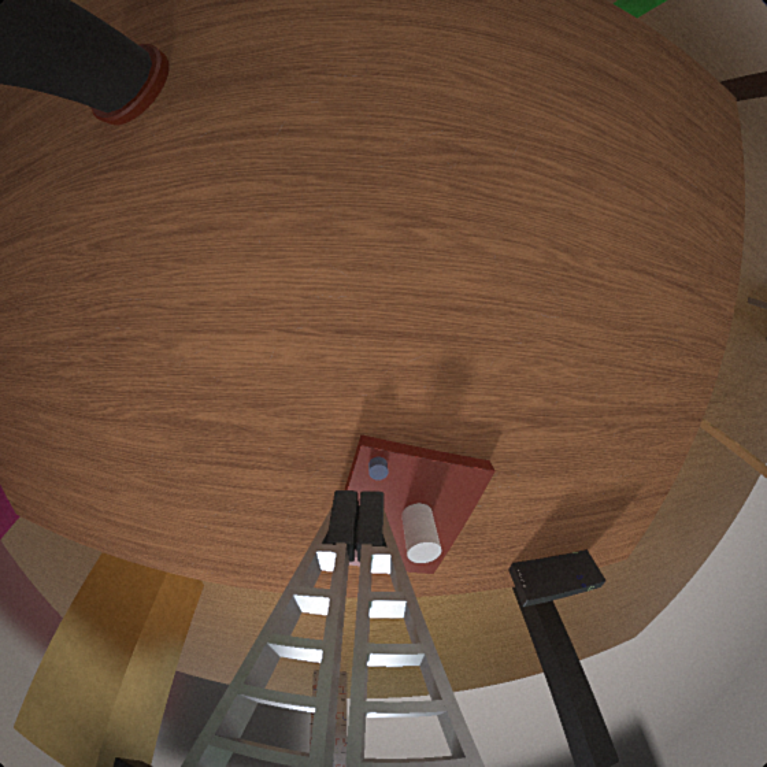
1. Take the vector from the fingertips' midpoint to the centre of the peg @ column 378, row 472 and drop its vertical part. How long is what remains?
Approx. 10 centimetres.
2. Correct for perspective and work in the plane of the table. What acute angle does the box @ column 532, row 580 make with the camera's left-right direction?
Approx. 5 degrees.
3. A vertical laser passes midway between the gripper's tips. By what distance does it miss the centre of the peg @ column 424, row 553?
Approx. 18 centimetres.
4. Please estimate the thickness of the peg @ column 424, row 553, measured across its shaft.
Approx. 3 centimetres.
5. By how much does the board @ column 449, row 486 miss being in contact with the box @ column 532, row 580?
Approx. 13 centimetres.
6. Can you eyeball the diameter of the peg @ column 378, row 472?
Approx. 2 centimetres.
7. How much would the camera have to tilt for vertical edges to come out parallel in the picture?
Approx. 67 degrees.
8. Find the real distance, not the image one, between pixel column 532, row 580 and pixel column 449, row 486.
Approx. 24 centimetres.
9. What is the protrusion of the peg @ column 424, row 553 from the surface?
Approx. 6 centimetres.
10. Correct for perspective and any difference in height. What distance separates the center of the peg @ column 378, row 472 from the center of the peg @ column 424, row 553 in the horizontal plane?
Approx. 8 centimetres.
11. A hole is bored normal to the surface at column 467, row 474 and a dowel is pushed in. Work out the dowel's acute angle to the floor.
Approx. 88 degrees.
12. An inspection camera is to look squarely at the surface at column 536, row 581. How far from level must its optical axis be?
Approx. 0 degrees.
